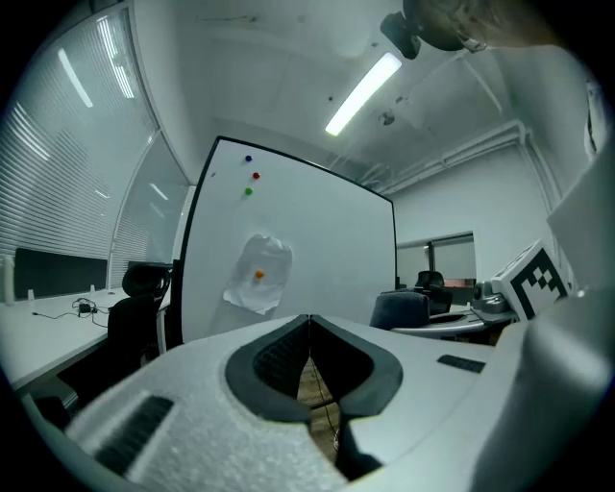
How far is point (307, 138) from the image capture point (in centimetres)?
258.7

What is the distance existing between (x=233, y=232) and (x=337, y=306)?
0.58m

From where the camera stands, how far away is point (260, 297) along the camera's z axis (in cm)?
52.1

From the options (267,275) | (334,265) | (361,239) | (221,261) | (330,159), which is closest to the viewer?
(221,261)

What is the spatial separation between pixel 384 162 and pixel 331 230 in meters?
2.81

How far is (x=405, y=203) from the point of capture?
2419 mm

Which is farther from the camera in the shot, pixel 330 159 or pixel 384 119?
pixel 330 159

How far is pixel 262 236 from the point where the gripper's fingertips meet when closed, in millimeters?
472

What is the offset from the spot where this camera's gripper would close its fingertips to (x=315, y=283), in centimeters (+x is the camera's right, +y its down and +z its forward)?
(2.5, 11.7, 52.5)

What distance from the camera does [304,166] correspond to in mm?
692

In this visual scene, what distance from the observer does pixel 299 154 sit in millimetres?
2721

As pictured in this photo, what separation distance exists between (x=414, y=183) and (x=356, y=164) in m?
1.45

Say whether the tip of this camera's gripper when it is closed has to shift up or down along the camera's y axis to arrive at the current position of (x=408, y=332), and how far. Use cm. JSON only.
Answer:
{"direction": "down", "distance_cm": 3.6}

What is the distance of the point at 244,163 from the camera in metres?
0.56

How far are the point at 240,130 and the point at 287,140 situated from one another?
97.2cm

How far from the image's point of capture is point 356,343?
2.62 inches

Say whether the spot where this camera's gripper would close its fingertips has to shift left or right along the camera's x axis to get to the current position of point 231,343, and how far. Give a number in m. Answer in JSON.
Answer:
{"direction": "left", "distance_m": 0.050}

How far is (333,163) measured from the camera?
2.98 m

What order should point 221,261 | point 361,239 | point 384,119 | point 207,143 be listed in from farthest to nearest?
1. point 207,143
2. point 384,119
3. point 361,239
4. point 221,261

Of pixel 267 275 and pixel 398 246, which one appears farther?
pixel 398 246

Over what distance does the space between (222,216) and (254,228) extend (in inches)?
5.14

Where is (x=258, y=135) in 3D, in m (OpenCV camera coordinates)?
(-0.987, -2.170, 2.361)

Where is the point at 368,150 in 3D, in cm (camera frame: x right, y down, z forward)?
(128.6, -204.9, 263.4)

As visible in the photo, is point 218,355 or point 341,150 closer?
point 218,355

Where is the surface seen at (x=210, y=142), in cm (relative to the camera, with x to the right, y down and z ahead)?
(-179.7, -191.4, 203.8)

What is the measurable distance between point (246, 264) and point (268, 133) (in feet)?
10.19

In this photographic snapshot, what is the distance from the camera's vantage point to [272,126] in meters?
2.30
